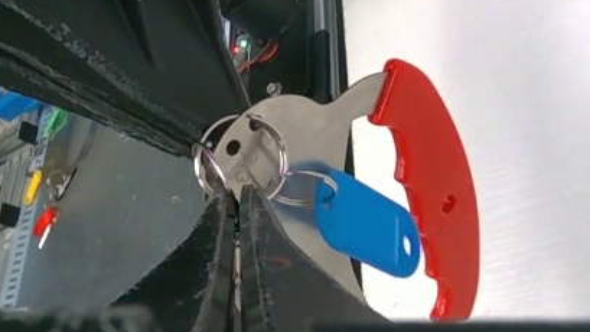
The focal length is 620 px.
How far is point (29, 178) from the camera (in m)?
0.845
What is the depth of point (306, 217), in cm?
16.9
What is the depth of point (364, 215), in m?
0.178
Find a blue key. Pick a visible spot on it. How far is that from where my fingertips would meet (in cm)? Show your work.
Where the fingertips would meet: pixel (239, 199), depth ~ 14.9 cm
Blue key: pixel (368, 228), depth ~ 17.9 cm
Forward = object depth - fingertip depth = 17.9 - 14.9 = 3.0 cm
Right of the fingertips ~ 3.7 cm
Down from the fingertips ~ 1.2 cm
Total distance = sqrt(forward**2 + right**2 + down**2) = sqrt(3.0**2 + 3.7**2 + 1.2**2) = 4.9 cm
